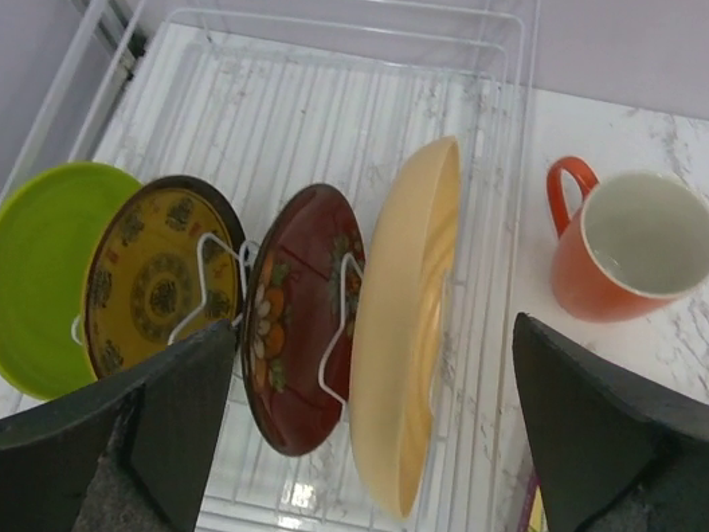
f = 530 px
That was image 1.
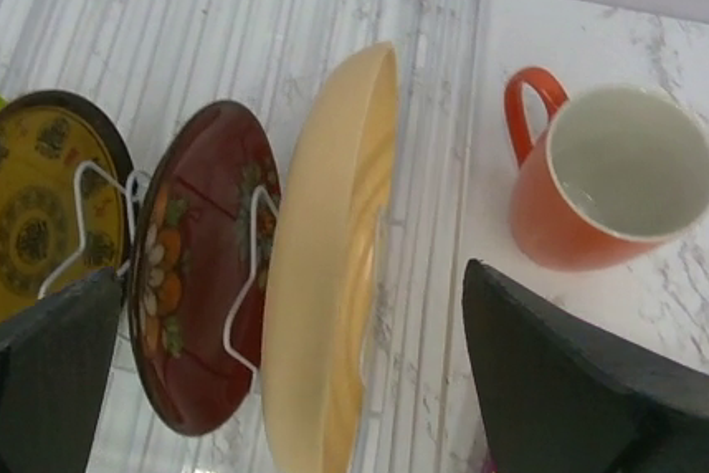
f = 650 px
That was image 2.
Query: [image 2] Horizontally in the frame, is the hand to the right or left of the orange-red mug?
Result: Left
